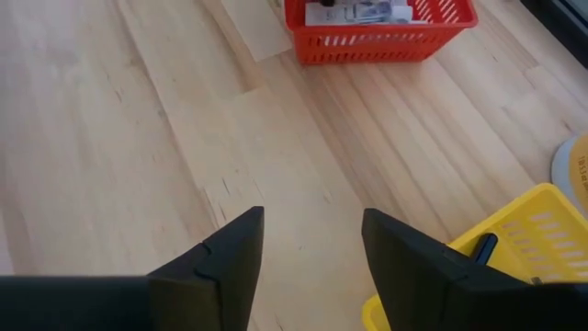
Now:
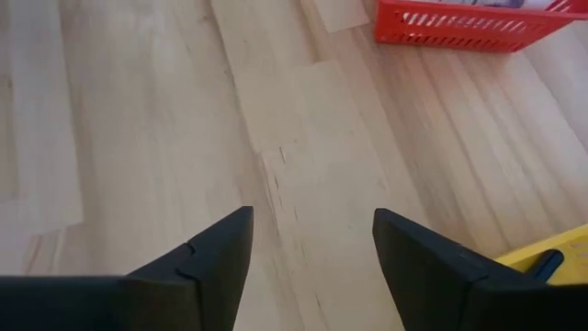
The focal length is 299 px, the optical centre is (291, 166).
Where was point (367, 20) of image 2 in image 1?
[290, 46]
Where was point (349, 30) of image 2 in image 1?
[276, 57]
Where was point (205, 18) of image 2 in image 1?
[132, 62]
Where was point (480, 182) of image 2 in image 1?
[416, 181]
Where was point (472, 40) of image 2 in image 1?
[386, 54]
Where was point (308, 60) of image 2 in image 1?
[239, 90]
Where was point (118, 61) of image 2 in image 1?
[44, 115]
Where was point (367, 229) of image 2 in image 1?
[319, 244]
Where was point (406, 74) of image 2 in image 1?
[334, 90]
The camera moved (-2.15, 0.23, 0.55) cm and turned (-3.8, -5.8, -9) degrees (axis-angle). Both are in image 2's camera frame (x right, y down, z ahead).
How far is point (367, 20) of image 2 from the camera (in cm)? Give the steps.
In image 1: (290, 46)
Lens distortion: small
With the camera's turn undone = (290, 46) rotated by (3.8, 5.8, 9) degrees = (342, 25)
Disparity in x = 342 - 367 = -25 px
Pixels from centre = 342 - 291 = 51 px
Depth = (focal length * move right - pixels from centre * move ahead) / disparity = (299 * (-2.15) - 51 * 0.55) / (-25) = (-642.85 - 28.05) / (-25) = -670.9 / (-25) = 26.8 cm
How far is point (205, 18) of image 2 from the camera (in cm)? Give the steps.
In image 1: (132, 62)
Lens distortion: small
With the camera's turn undone = (132, 62) rotated by (3.8, 5.8, 9) degrees = (184, 23)
Disparity in x = 184 - 205 = -21 px
Pixels from centre = 184 - 291 = -107 px
Depth = (focal length * move right - pixels from centre * move ahead) / disparity = (299 * (-2.15) - (-107) * 0.55) / (-21) = (-642.85 - (-58.85)) / (-21) = -584 / (-21) = 27.8 cm
